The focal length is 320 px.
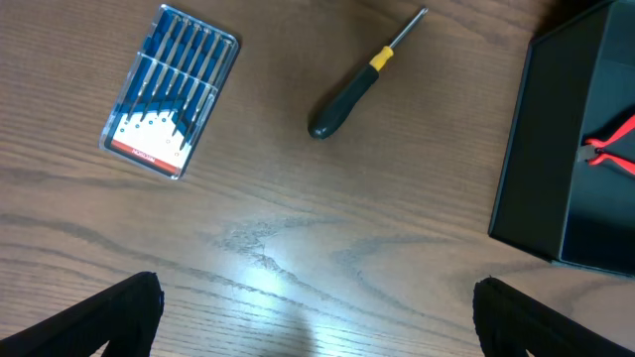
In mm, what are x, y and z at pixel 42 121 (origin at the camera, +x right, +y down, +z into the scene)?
(-240, -50, 276)

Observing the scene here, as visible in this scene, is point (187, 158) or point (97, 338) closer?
point (97, 338)

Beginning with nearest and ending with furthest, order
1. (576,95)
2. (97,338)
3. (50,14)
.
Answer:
1. (97,338)
2. (576,95)
3. (50,14)

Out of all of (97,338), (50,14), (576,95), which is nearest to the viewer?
(97,338)

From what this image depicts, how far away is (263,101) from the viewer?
282 mm

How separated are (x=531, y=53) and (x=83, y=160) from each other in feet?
1.334

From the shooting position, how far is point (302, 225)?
0.287 m

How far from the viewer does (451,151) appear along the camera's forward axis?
0.289m

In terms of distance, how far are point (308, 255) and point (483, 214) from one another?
0.164m

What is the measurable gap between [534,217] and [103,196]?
353 millimetres

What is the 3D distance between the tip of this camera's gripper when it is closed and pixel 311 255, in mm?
196

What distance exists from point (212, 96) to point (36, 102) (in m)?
0.154

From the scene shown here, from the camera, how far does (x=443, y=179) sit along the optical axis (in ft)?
0.951

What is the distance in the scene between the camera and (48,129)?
0.276 meters

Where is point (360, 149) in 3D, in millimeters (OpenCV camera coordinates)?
(36, -26, 286)

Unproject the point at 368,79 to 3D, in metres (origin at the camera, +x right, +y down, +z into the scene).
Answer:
(0.041, -0.083, 0.270)

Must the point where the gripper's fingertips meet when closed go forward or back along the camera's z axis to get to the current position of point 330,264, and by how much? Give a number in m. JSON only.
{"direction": "forward", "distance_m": 0.194}

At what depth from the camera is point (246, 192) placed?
0.932ft

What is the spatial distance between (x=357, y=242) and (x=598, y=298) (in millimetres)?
234

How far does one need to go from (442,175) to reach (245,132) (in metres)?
0.179

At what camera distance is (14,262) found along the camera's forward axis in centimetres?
27.9

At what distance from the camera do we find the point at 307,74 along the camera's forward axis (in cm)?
28.2

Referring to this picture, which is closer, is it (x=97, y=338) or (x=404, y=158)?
(x=97, y=338)

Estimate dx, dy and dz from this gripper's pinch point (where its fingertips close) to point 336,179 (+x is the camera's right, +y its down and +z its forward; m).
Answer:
(0.016, -0.033, 0.191)

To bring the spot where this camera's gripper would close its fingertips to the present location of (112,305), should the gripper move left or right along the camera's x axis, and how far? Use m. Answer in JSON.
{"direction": "left", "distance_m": 0.047}

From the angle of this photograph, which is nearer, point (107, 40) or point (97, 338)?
point (97, 338)

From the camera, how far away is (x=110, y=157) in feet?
0.914
